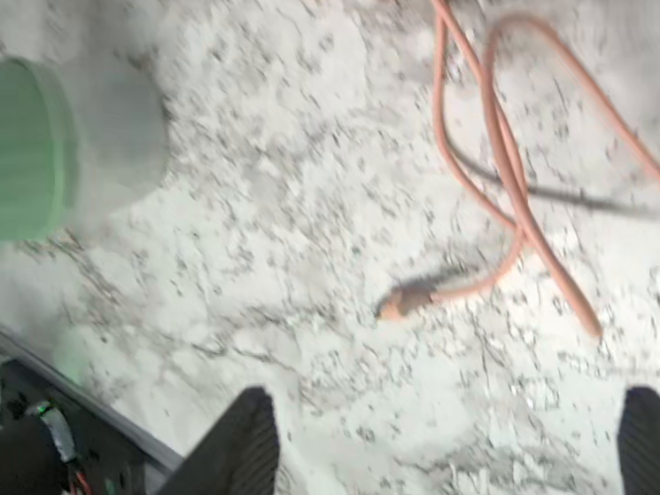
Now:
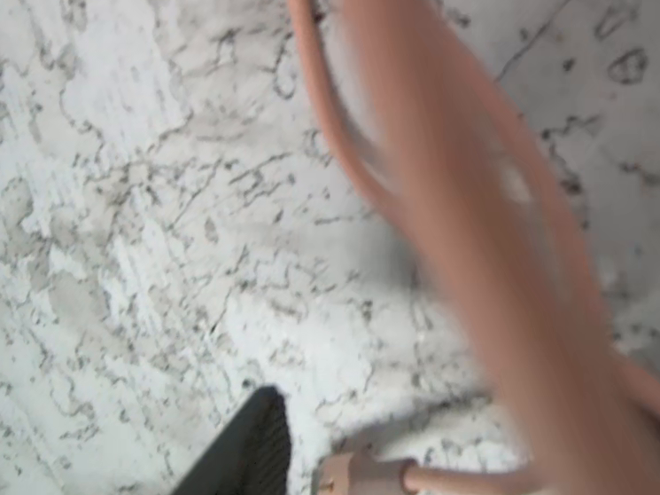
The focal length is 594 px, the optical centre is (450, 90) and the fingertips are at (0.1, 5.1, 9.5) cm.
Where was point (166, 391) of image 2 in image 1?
[304, 249]
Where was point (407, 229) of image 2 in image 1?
[460, 180]
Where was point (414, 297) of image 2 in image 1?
[454, 213]
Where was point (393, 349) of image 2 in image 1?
[438, 239]
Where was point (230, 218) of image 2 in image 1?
[374, 159]
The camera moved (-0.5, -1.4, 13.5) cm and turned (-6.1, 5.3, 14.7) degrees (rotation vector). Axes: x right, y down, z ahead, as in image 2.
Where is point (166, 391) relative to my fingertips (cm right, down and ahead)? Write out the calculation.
Same point in image 1: (304, 249)
Lens distortion: small
Without the rotation = (304, 249) rotated by (6.1, -5.3, -14.7) degrees = (287, 225)
Parallax in y = 225 - 391 = -166 px
Pixels from centre = 225 - 90 = 135 px
Depth = (focal length * move down - pixels from centre * move ahead) / parallax = (594 * (-1.4) - 135 * 13.5) / (-166) = (-831.6 - 1822.5) / (-166) = -2654.1 / (-166) = 16.0 cm
Right of the camera ≈ -7.7 cm
Down from the camera ≈ 7.6 cm
Offset = (right, down, depth) - fingertips = (-7.7, 7.6, 16.0) - (0.1, 5.1, 9.5) = (-7.8, 2.5, 6.5) cm
Is that point where the fingertips would close? no
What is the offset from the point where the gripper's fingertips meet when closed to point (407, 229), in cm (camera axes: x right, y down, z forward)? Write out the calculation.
Same point in image 1: (460, 180)
Lens distortion: small
Without the rotation = (460, 180) rotated by (6.1, -5.3, -14.7) degrees = (420, 118)
Parallax in y = 118 - 229 = -111 px
Pixels from centre = 118 - 90 = 28 px
Depth = (focal length * move down - pixels from centre * move ahead) / parallax = (594 * (-1.4) - 28 * 13.5) / (-111) = (-831.6 - 378) / (-111) = -1209.6 / (-111) = 10.9 cm
Right of the camera ≈ -0.8 cm
Down from the camera ≈ 2.4 cm
Offset = (right, down, depth) - fingertips = (-0.8, 2.4, 10.9) - (0.1, 5.1, 9.5) = (-0.9, -2.7, 1.4) cm
Is that point where the fingertips would close? no
